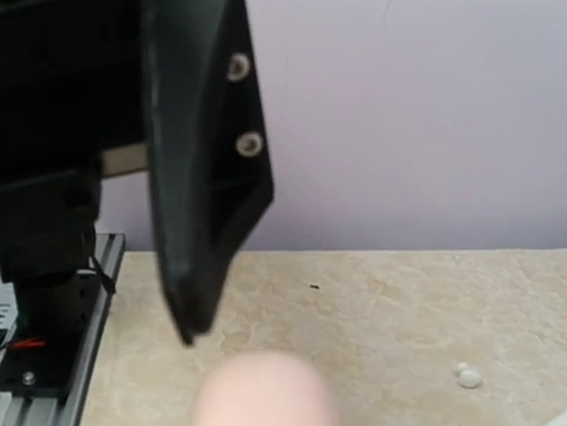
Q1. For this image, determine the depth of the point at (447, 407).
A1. 50.8 centimetres

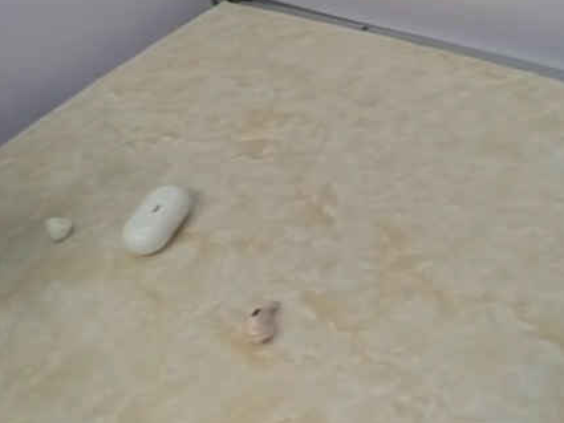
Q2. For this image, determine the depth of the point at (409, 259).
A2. 42.3 centimetres

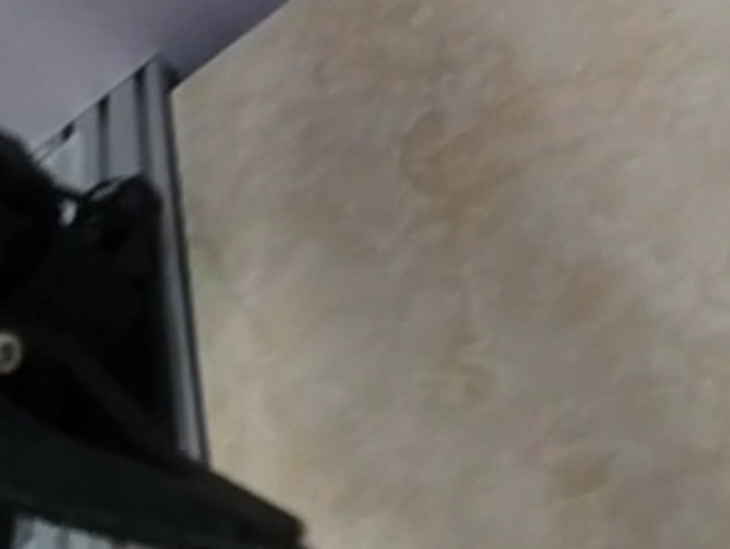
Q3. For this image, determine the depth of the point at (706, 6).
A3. 48.0 centimetres

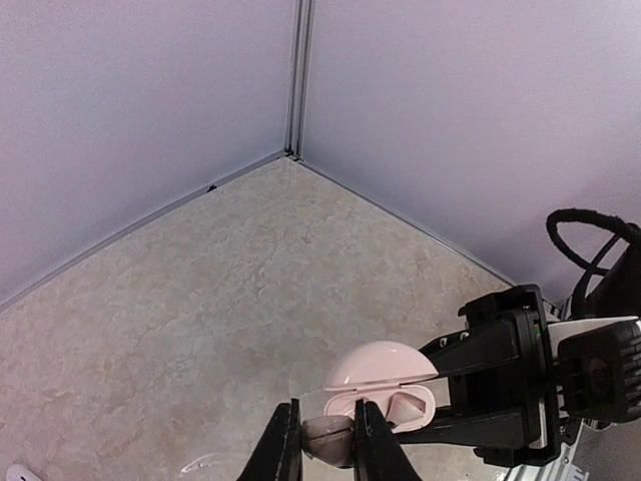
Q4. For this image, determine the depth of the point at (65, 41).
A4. 35.3 centimetres

